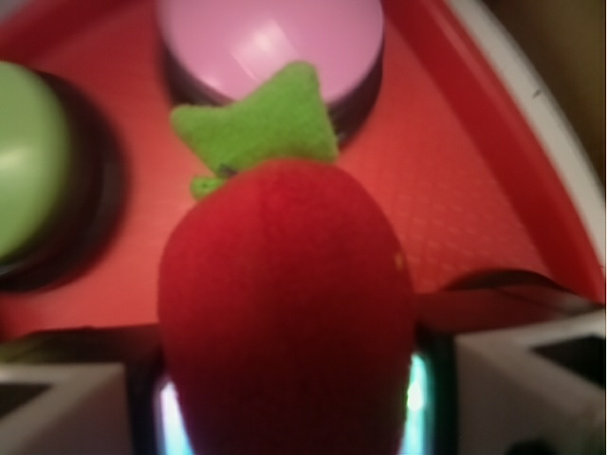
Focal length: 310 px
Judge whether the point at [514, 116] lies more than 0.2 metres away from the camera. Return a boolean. false
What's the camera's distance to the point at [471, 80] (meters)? 0.13
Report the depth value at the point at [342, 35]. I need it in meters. 0.10
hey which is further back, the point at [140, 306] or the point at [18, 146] point at [140, 306]
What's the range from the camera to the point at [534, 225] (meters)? 0.14
